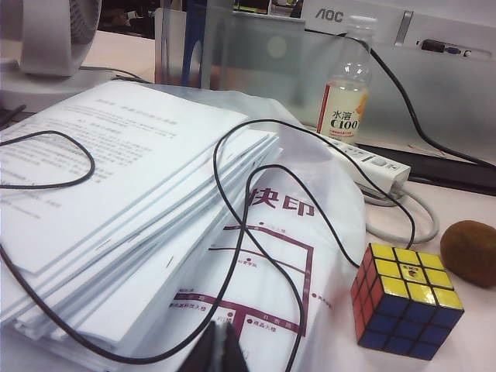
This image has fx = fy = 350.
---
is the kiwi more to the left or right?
right

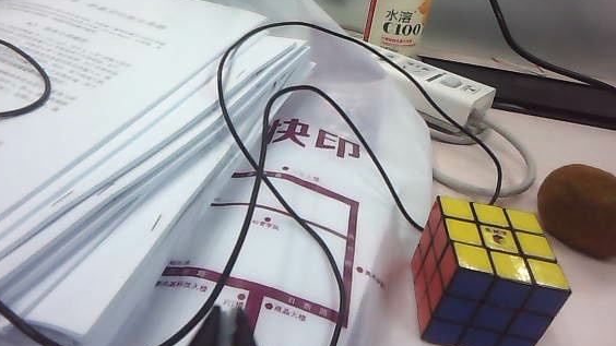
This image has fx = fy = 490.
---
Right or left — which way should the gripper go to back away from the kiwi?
left

